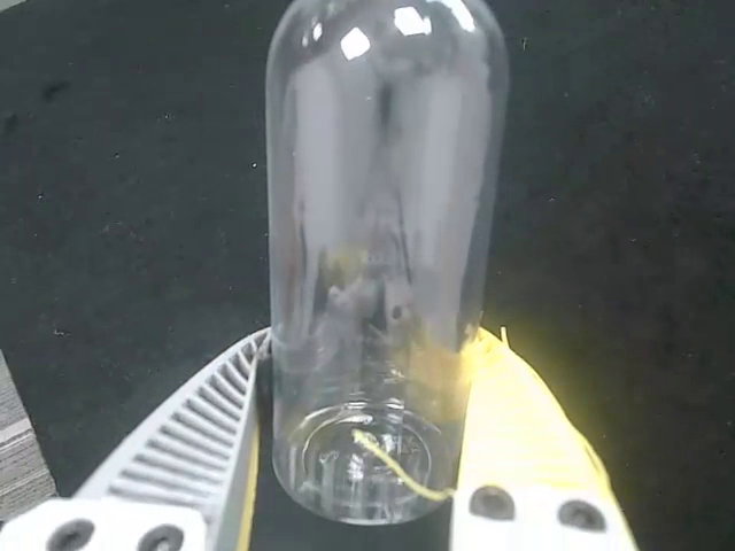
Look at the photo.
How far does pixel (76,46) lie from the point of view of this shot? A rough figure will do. 29 centimetres
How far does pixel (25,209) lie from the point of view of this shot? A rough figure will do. 27 centimetres
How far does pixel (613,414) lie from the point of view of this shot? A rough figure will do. 23 centimetres
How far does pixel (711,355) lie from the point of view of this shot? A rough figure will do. 24 centimetres
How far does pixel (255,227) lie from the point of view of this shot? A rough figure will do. 27 centimetres
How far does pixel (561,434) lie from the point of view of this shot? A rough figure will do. 9 centimetres
